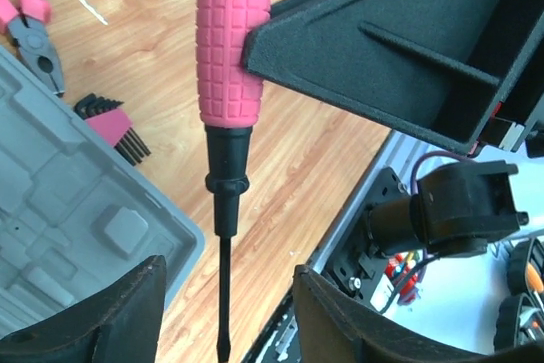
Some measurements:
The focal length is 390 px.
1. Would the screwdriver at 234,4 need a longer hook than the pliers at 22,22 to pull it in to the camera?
no
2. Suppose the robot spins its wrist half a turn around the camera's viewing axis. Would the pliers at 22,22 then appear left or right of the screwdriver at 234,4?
right
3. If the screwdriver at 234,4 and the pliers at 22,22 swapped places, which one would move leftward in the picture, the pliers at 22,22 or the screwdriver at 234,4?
the screwdriver
